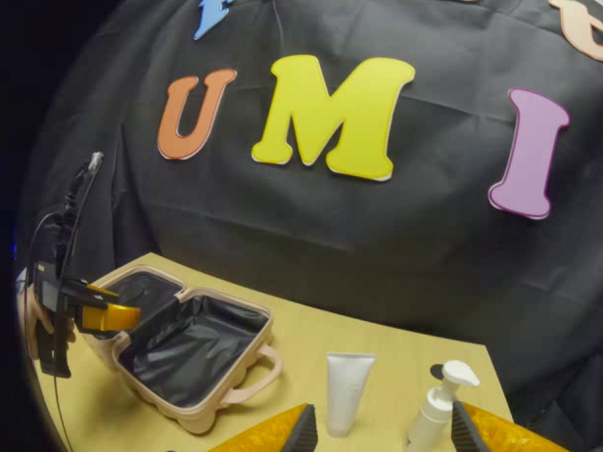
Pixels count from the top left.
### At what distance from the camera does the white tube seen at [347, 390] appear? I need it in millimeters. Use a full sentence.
In this image, the depth of the white tube seen at [347, 390] is roughly 360 mm.

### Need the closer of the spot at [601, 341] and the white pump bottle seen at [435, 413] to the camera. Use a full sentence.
In this photo, of the spot at [601, 341] and the white pump bottle seen at [435, 413], the one closer to the camera is the white pump bottle seen at [435, 413].

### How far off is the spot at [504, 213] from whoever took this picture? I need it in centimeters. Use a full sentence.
The range from the camera to the spot at [504, 213] is 64.0 cm.

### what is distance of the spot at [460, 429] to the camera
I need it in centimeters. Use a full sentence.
Along the camera's viewing axis, the spot at [460, 429] is 9.7 cm out.

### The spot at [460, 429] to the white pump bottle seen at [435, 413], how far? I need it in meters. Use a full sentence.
The spot at [460, 429] and the white pump bottle seen at [435, 413] sit about 0.302 m from each other.

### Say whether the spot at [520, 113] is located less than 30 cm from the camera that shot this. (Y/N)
N

